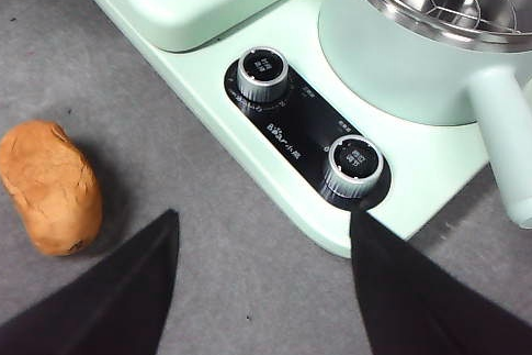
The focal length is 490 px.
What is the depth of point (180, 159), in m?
0.367
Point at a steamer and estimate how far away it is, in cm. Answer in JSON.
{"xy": [397, 64], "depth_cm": 29.5}
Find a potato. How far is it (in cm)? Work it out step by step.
Location: (49, 186)
Opposite edges: (22, 123), (83, 248)
Size in the image = √((83 − 22)² + (248 − 123)²) = 139 px
Real size ≈ 9.0 cm
Depth = focal length × real size ÷ size in the image = 490 × 9.0 ÷ 139 = 31.7 cm
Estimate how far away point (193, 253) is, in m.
0.330
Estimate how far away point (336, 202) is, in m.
0.297
